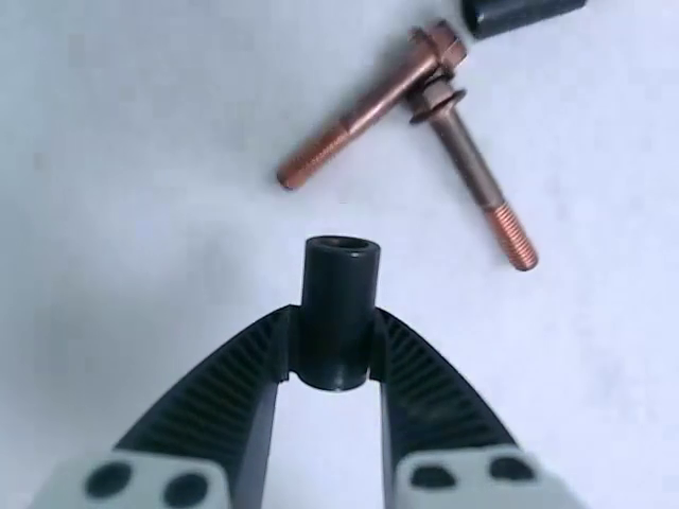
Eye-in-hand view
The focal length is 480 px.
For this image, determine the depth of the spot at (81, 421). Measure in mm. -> 195
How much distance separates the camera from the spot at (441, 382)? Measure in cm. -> 10.2
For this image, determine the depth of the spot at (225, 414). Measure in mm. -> 92
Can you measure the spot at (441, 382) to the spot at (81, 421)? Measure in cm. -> 16.4
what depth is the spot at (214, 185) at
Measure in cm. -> 17.0
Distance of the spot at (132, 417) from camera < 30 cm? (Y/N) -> Y.
